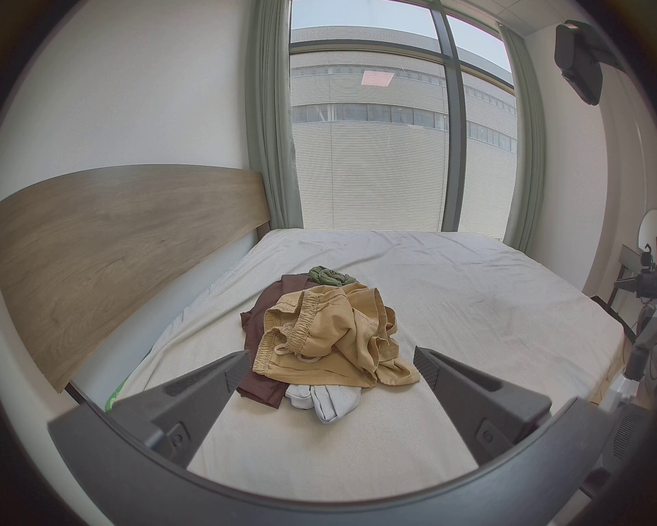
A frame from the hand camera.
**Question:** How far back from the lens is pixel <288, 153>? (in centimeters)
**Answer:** about 114.0 centimeters

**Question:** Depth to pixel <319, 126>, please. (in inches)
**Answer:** about 47.0 inches

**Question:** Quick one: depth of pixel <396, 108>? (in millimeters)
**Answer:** about 1104 millimeters

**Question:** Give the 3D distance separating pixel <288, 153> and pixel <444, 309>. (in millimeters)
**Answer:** about 1319 millimeters

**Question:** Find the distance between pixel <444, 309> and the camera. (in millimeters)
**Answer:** about 489 millimeters

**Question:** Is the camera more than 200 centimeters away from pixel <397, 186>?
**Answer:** no

